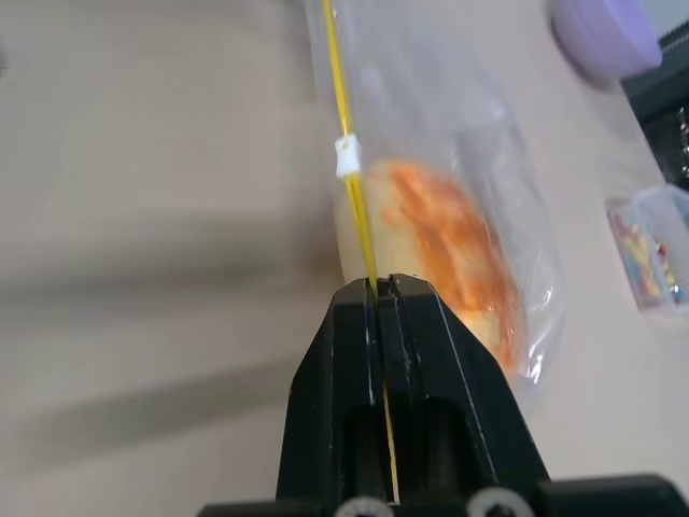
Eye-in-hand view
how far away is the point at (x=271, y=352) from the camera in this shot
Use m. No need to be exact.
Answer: 0.14 meters.
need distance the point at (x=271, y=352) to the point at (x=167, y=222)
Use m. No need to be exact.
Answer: 0.05 meters.
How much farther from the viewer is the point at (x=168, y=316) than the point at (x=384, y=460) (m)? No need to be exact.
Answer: 0.06 meters.
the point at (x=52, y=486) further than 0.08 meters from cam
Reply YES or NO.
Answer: YES.
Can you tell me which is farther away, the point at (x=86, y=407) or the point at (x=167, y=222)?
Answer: The point at (x=167, y=222).
